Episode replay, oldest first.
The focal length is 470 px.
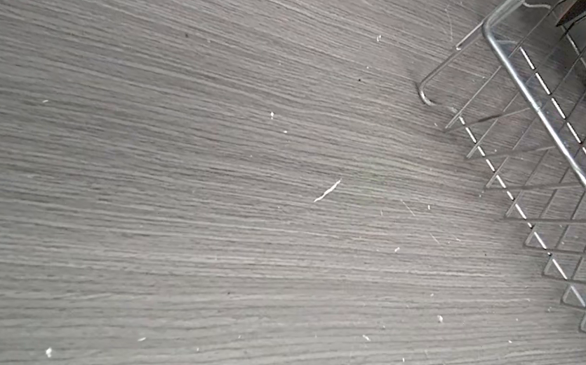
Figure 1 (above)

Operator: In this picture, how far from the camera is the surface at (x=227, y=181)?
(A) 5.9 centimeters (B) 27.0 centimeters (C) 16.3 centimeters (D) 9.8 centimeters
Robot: B
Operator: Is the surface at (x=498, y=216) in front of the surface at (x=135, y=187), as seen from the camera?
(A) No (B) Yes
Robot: A
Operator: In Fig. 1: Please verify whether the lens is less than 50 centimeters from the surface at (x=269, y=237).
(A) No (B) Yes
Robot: B
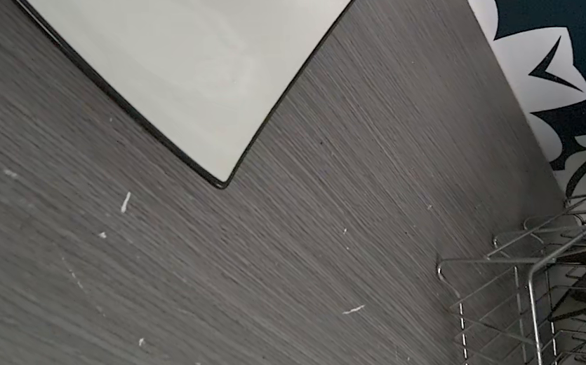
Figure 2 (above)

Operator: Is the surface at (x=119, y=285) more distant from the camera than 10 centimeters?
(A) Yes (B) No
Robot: A
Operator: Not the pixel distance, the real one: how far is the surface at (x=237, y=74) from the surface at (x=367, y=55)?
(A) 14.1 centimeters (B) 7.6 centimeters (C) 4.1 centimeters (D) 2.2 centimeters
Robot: A
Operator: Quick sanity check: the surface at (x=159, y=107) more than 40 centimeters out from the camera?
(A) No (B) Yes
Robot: A
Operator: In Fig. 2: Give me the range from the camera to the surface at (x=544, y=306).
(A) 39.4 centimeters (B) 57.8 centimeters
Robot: B
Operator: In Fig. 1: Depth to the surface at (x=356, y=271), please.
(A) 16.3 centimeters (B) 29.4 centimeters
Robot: B
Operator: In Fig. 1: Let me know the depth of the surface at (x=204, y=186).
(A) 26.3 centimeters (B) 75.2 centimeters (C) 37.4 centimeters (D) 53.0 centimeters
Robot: A
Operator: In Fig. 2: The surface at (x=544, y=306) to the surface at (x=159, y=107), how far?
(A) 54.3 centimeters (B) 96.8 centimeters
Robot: A
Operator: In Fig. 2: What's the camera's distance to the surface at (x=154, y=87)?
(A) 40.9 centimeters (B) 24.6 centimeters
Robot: B
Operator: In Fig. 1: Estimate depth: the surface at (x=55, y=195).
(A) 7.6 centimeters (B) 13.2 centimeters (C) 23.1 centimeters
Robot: C
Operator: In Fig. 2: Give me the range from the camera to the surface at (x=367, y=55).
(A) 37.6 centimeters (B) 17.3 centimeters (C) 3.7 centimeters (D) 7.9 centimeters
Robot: A
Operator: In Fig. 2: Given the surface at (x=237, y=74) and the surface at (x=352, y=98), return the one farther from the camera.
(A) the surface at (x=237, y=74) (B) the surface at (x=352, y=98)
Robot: B
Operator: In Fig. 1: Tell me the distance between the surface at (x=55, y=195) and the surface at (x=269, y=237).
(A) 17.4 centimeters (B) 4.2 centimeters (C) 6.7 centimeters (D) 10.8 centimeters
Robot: D
